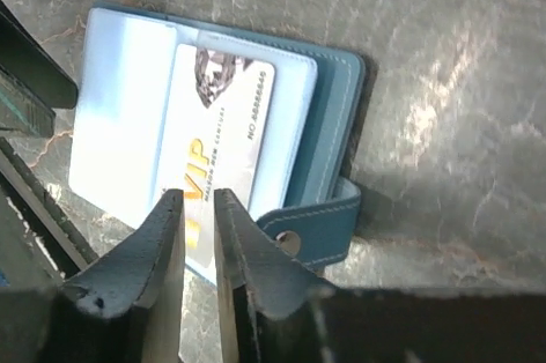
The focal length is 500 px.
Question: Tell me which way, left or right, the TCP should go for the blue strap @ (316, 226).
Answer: right

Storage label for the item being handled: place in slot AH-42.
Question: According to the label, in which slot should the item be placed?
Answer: The item should be placed in slot AH-42.

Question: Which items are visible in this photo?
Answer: The photo shows a blue card holder, a white and gold card, a dark gripper, some dark objects at the left edge and a grey marbled surface.

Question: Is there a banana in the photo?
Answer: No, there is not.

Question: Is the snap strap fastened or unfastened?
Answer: It is unfastened.

